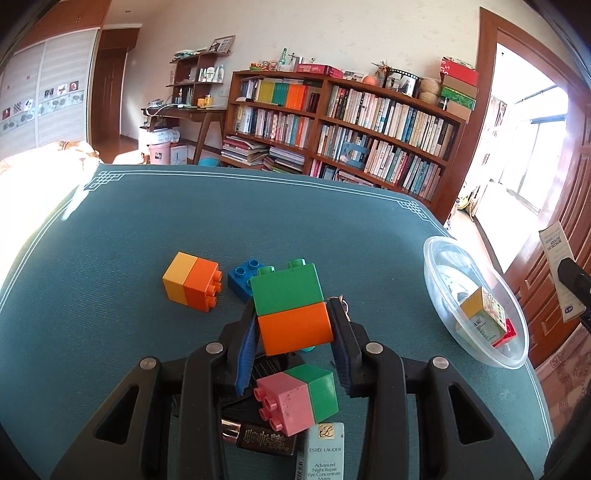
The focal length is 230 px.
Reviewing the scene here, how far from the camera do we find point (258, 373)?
0.138 metres

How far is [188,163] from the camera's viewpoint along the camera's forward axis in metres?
2.292

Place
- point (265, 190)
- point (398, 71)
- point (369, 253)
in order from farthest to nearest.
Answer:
point (398, 71) → point (265, 190) → point (369, 253)

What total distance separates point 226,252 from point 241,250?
0.70 inches

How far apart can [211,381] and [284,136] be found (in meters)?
1.595

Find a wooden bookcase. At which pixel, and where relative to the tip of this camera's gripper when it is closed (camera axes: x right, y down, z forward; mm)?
(351, 118), offset (350, -785, 1018)

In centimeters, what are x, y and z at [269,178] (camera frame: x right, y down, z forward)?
(-4.2, -12.9, 41.8)

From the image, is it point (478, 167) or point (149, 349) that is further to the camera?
point (478, 167)

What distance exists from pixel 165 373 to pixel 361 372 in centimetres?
7.4

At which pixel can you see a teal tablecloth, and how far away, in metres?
(185,222), 0.267 metres

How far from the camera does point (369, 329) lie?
19.6 cm

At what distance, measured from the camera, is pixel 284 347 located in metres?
0.096

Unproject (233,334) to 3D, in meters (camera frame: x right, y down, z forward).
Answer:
(-0.025, 0.038, 0.090)

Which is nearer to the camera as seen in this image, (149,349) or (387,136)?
(149,349)

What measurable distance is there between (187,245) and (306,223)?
0.163 metres

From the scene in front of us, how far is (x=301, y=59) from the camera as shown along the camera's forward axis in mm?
1089

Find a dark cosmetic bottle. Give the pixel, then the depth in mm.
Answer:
(264, 439), 98 mm

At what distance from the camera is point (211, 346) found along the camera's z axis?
80 millimetres

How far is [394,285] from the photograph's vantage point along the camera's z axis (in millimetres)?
251

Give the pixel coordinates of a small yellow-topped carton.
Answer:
[484,310]

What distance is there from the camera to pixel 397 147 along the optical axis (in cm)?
107.5

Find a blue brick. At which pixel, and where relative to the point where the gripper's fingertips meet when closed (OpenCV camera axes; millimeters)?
(240,279), offset (-44, -7, 60)
